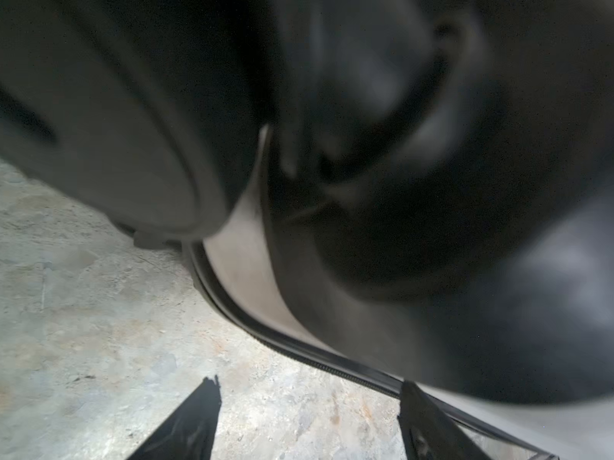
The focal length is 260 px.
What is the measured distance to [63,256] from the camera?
15.5 cm

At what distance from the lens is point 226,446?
0.19 meters

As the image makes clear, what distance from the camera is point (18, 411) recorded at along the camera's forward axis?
136 mm

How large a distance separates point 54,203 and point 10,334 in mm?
70

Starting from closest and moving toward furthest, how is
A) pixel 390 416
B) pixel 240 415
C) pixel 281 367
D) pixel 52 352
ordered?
pixel 52 352, pixel 240 415, pixel 281 367, pixel 390 416

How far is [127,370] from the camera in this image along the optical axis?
0.534 feet

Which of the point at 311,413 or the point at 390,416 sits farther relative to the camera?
the point at 390,416

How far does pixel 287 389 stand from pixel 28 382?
165 millimetres

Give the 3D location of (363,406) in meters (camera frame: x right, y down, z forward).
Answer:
(0.060, 0.173, 0.260)

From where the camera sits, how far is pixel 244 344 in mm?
203

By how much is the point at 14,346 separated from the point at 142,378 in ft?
0.22

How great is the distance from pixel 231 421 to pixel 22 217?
0.18 metres

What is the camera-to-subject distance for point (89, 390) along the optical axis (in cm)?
15.2

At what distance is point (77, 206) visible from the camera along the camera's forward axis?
0.16 meters

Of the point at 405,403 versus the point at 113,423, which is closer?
the point at 405,403

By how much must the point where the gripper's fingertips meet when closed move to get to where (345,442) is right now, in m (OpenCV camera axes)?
(0.038, 0.140, 0.151)

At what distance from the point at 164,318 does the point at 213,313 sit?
0.106 ft

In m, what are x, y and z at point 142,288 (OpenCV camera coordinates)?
(-0.110, 0.037, 0.173)

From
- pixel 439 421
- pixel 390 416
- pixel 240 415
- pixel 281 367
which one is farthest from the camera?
pixel 390 416

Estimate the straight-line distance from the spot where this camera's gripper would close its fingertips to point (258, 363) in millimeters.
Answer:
132

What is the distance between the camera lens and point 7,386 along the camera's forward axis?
0.14 meters

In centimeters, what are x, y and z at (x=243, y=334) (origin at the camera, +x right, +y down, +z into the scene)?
(-5.1, 7.9, 20.4)

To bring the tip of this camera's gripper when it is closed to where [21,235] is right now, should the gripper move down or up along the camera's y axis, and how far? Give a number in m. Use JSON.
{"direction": "up", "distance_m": 0.053}

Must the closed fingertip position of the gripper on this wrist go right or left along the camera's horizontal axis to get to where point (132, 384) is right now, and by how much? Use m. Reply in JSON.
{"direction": "left", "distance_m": 0.113}

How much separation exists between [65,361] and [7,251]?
6.6 cm

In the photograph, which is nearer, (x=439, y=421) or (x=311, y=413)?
(x=439, y=421)

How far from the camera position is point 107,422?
154 millimetres
